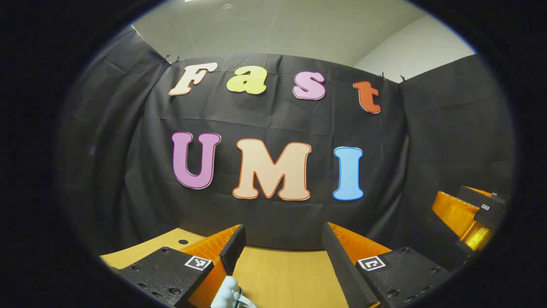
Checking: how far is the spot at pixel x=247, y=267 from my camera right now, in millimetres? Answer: 459mm
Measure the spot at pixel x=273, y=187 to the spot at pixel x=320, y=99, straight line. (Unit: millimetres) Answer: 538mm
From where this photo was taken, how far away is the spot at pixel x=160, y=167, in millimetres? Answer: 691mm
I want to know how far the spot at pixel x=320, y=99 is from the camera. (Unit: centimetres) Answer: 70.9cm
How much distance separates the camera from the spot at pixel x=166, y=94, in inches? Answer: 28.8in
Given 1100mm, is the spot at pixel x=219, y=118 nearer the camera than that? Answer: Yes
